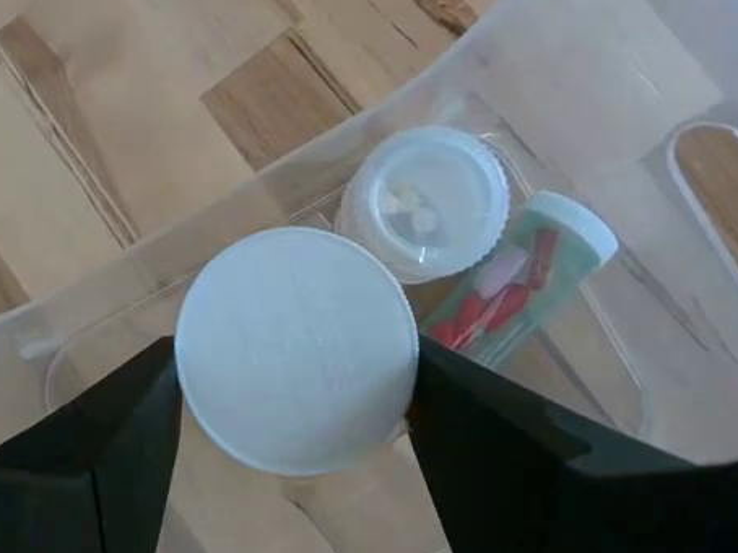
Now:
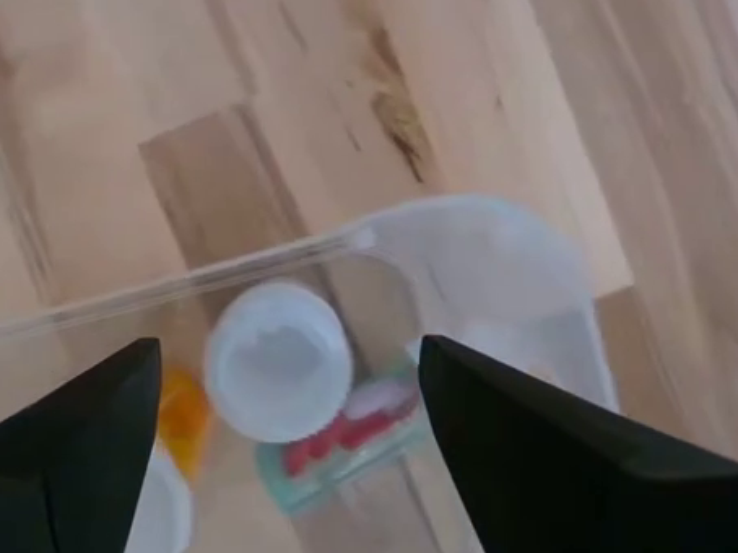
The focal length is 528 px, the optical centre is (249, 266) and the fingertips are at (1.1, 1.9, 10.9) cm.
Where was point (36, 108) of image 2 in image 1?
[93, 91]
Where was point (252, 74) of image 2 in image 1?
[293, 4]
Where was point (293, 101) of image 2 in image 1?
[337, 16]
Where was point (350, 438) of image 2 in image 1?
[489, 320]
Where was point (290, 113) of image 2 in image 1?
[337, 27]
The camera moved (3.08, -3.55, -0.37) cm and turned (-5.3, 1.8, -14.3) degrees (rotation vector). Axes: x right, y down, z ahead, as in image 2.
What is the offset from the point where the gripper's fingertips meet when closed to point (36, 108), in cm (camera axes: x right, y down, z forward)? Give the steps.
In image 1: (93, 91)
Lens distortion: small
Without the rotation = (93, 91) rotated by (5.3, -1.8, 14.3) degrees = (125, -4)
Parallax in y = -4 - 108 = -112 px
Pixels from centre = -4 - 266 = -270 px
Depth = (focal length × move down - pixels from centre × move ahead) / parallax = (528 × (-3.55) - (-270) × (-0.37)) / (-112) = (-1874.4 - 99.9) / (-112) = -1974.3 / (-112) = 17.6 cm
Right of the camera = (x - centre x) × depth / focal length = (36 - 249) × 17.6 / 528 = -7.1 cm
Down from the camera = (y - centre y) × depth / focal length = (108 - 266) × 17.6 / 528 = -5.3 cm
From the fingertips = (right, down, depth) - fingertips = (-7.1, -5.3, 17.6) - (1.1, 1.9, 10.9) = (-8.2, -7.2, 6.7) cm
If I closed now, would that point be between the fingertips? no
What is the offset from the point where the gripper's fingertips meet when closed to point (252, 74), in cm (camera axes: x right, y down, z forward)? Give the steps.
In image 1: (293, 4)
Lens distortion: small
Without the rotation = (293, 4) rotated by (5.3, -1.8, 14.3) degrees = (351, -40)
Parallax in y = -40 - 74 = -114 px
Pixels from centre = -40 - 266 = -306 px
Depth = (focal length × move down - pixels from centre × move ahead) / parallax = (528 × (-3.55) - (-306) × (-0.37)) / (-114) = (-1874.4 - 113.22) / (-114) = -1987.62 / (-114) = 17.4 cm
Right of the camera = (x - centre x) × depth / focal length = (252 - 249) × 17.4 / 528 = 0.1 cm
Down from the camera = (y - centre y) × depth / focal length = (74 - 266) × 17.4 / 528 = -6.3 cm
From the fingertips = (right, down, depth) - fingertips = (0.1, -6.3, 17.4) - (1.1, 1.9, 10.9) = (-1.0, -8.2, 6.5) cm
If I closed now, would that point be between the fingertips? no
